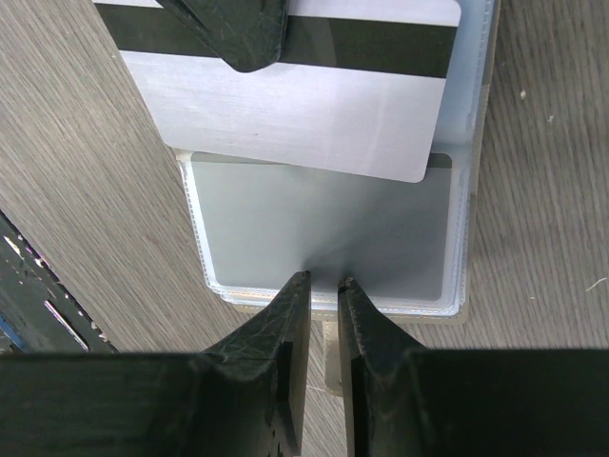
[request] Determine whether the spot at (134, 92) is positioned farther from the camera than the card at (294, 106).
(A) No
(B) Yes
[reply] (B)
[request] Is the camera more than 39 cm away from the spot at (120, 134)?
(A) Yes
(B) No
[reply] (B)
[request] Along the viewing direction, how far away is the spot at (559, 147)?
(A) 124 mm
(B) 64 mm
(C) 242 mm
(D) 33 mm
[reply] (A)
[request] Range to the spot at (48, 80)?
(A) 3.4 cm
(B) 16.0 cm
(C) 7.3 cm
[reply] (B)
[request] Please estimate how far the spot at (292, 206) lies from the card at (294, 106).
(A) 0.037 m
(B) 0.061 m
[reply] (A)
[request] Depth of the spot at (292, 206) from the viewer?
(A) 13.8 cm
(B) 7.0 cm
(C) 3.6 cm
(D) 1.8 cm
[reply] (A)
